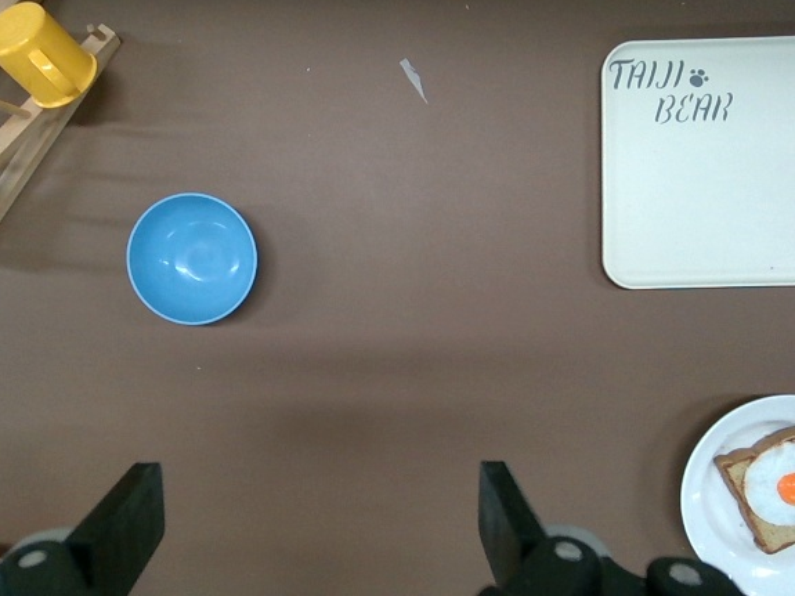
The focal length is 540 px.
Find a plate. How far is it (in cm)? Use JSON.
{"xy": [698, 125], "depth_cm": 57.2}
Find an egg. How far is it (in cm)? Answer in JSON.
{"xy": [769, 481], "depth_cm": 55.6}
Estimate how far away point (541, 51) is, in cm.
57.5
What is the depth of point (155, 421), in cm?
60.4
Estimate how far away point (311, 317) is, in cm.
59.4
